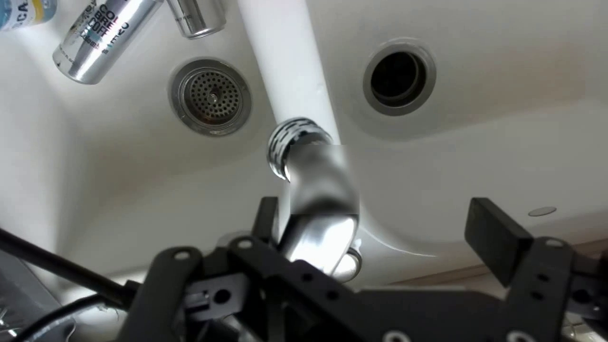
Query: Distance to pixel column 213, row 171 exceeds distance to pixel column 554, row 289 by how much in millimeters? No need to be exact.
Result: 461 millimeters
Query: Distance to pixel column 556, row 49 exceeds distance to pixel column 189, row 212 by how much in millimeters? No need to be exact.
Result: 69 millimeters
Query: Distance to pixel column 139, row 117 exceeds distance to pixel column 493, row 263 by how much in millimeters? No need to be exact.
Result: 373 millimeters
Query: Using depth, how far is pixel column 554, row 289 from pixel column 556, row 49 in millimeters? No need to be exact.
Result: 586 millimeters
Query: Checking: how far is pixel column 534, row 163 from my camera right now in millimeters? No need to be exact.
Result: 470 millimeters
